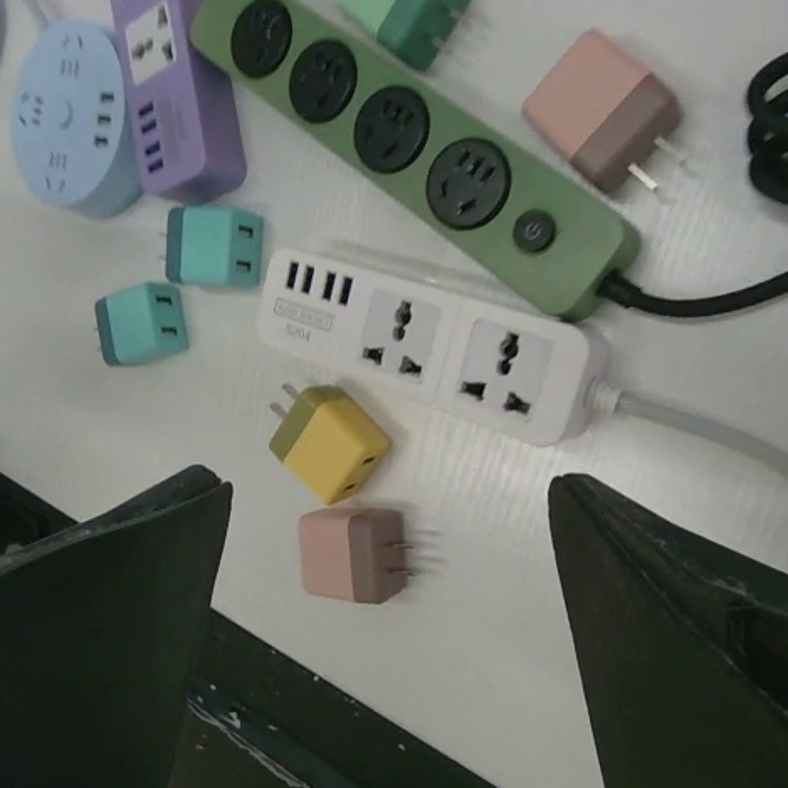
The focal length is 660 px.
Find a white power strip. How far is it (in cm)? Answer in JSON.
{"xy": [511, 370], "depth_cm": 26.1}
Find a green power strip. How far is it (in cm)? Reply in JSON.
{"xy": [526, 222], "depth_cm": 25.4}
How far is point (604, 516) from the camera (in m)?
0.112
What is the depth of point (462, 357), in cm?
27.0
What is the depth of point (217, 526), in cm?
14.6
